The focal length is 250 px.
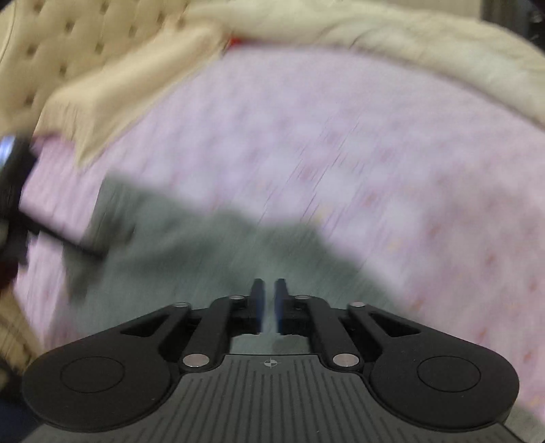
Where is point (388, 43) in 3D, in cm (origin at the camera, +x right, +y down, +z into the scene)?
(33.1, -52.0, 51.2)

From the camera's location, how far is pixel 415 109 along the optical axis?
1.298 feet

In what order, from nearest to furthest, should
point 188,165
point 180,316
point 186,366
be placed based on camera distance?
point 186,366, point 180,316, point 188,165

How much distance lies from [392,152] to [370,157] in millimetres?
39

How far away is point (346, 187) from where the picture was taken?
0.305m

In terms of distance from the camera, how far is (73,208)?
0.394 metres

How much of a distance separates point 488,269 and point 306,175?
0.256 m

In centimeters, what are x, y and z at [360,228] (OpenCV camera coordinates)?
(10.0, -0.5, 26.8)

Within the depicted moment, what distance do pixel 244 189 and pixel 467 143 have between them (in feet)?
1.253

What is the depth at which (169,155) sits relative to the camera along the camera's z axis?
41.2 centimetres

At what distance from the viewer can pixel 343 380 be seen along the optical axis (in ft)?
0.168

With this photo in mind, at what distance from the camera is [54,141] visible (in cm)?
60.2

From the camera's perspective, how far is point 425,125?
363 mm

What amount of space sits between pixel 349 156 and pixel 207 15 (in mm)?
750

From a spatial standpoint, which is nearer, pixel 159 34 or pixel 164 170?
pixel 164 170

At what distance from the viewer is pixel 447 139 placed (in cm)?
33.8

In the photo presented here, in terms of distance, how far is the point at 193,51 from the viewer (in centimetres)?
60.6

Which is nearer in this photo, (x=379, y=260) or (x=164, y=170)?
(x=379, y=260)

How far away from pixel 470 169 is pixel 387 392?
0.397m

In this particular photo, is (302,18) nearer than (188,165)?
No

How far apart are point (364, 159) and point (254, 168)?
0.152 meters

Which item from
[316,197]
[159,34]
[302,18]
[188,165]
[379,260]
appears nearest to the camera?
[379,260]

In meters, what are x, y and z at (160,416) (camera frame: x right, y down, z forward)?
(-0.021, 0.036, 0.039)
